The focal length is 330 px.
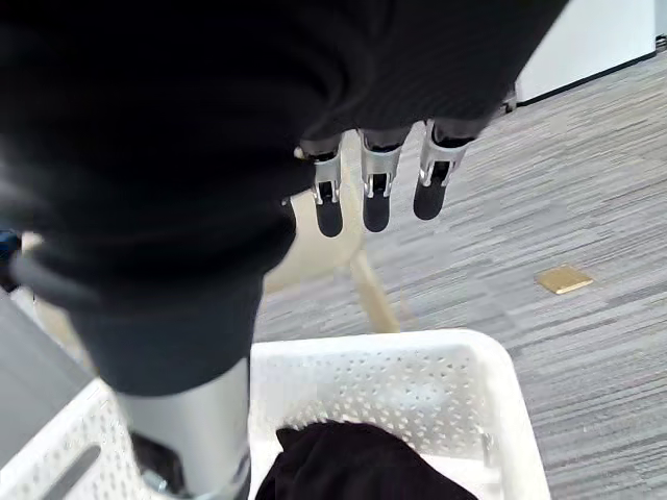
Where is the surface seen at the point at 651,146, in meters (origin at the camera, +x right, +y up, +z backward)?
(1.022, 0.366, -0.993)

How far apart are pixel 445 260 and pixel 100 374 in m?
0.94

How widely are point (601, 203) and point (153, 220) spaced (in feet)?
3.86

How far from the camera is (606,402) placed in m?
0.53

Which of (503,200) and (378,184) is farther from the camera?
(503,200)

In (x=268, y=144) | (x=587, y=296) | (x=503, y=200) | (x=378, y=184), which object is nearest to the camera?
(x=268, y=144)

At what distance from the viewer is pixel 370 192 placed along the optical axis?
17.7 cm

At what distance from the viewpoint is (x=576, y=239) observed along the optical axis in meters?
0.85

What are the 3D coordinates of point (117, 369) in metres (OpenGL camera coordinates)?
(-0.053, -0.027, -0.087)

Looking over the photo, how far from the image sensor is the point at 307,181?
0.237 ft

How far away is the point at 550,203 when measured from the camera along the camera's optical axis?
0.95 m

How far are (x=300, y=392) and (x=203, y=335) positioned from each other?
0.901 ft

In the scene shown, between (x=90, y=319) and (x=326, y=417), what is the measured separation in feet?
0.98

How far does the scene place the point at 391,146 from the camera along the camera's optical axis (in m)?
0.15

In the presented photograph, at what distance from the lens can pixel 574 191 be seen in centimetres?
95.8

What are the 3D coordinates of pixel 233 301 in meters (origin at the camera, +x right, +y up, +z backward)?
(-0.019, -0.008, -0.076)

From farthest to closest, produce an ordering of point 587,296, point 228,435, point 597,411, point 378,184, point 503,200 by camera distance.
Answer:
1. point 503,200
2. point 587,296
3. point 597,411
4. point 378,184
5. point 228,435

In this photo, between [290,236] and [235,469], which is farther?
[235,469]

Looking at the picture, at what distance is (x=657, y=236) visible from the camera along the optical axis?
2.581 ft

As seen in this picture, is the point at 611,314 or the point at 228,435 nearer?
the point at 228,435

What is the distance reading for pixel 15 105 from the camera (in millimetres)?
46

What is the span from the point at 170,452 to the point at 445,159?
15.3 cm

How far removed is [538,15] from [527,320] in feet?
2.68
